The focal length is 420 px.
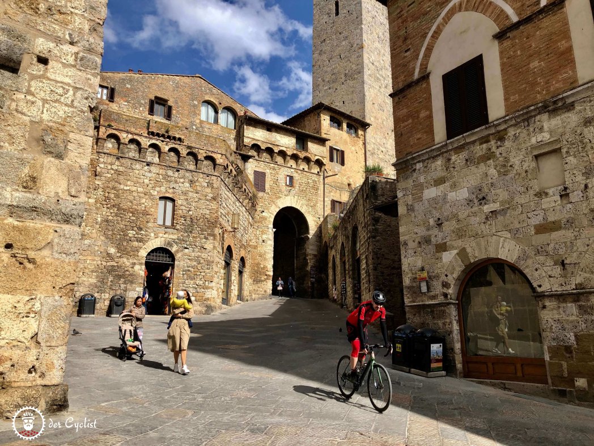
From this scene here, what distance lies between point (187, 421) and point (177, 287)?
13189 mm

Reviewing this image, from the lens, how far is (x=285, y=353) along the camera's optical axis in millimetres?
9508

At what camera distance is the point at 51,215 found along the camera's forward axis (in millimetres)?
4352

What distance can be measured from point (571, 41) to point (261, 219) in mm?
22908

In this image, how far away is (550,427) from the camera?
524 centimetres

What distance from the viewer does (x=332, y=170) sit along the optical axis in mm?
33812

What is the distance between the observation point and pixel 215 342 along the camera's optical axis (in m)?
10.7

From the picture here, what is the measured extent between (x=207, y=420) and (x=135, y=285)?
1322cm

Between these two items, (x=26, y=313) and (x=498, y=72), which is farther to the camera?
(x=498, y=72)

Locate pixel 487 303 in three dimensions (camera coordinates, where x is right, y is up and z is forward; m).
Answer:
(3.68, -1.55, 8.12)

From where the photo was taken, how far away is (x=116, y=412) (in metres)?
4.84

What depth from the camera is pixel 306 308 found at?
20453mm

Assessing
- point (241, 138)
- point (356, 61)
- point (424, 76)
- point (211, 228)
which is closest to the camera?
point (424, 76)

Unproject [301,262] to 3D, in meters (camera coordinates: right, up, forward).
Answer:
(0.36, -2.91, 31.17)

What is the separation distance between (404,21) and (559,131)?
5.46 metres

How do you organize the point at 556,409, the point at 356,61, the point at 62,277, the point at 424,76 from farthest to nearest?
the point at 356,61
the point at 424,76
the point at 556,409
the point at 62,277

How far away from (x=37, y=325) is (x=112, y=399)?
71.7 inches

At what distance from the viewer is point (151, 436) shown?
4.15 m

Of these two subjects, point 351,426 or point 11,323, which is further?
point 351,426

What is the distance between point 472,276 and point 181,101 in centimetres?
2592

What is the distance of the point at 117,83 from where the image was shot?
2739cm

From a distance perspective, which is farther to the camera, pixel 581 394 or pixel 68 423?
pixel 581 394

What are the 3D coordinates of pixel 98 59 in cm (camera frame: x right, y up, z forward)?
(-237, 195, 503)
